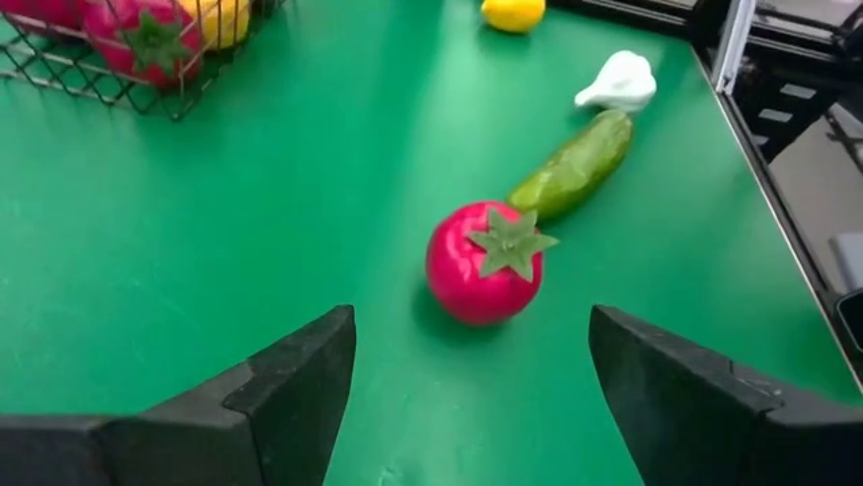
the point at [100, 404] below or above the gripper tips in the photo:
below
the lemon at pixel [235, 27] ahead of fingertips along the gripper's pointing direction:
312 mm
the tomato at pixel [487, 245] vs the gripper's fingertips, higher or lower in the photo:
higher
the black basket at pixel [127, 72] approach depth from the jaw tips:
249 mm
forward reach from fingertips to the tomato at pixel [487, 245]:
120 mm
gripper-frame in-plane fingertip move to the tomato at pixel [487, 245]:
17 mm right / 22 mm down
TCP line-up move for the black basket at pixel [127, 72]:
240 mm left / 68 mm up
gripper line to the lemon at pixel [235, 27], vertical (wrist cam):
105 mm up
